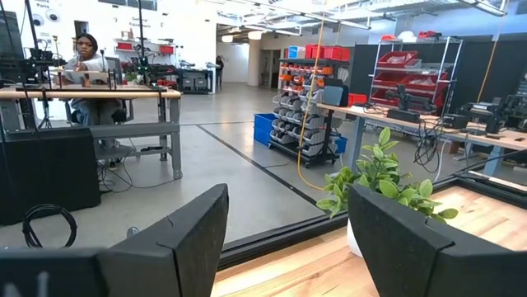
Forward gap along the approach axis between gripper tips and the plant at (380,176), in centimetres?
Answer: 21.1 cm
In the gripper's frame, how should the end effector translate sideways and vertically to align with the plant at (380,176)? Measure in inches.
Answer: 5.3 in to the right / 3.6 in down
